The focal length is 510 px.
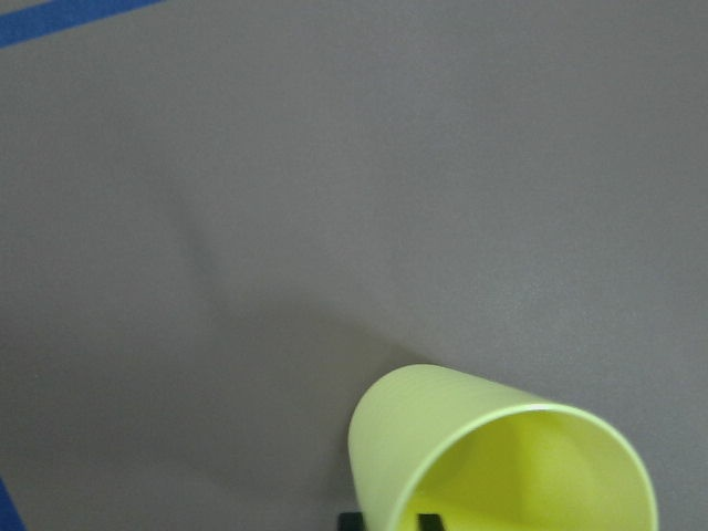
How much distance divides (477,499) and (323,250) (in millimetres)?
114

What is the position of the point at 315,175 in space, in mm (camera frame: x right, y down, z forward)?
(-15, -35, 193)

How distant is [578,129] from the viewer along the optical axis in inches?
8.35

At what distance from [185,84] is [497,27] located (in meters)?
0.122

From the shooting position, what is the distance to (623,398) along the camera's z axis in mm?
225

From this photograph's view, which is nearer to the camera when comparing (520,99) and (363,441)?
(363,441)

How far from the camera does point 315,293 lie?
196mm

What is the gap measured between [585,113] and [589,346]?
3.85 inches

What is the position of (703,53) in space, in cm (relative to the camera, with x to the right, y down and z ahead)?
(15.1, -9.3, 22.1)

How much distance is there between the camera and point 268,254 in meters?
0.192

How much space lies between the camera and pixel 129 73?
0.587ft

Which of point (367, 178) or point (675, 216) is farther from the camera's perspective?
point (675, 216)

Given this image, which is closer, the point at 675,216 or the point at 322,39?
the point at 322,39

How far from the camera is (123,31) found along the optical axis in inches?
6.99

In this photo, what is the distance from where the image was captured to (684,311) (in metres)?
0.227

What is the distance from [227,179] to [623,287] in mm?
170

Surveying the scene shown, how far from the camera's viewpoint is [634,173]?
21.8 cm

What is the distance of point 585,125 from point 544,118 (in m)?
0.019

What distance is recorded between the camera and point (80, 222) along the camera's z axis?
0.179 metres

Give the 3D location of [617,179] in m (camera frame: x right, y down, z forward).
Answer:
(0.111, -0.038, 0.217)

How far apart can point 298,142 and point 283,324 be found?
0.225ft
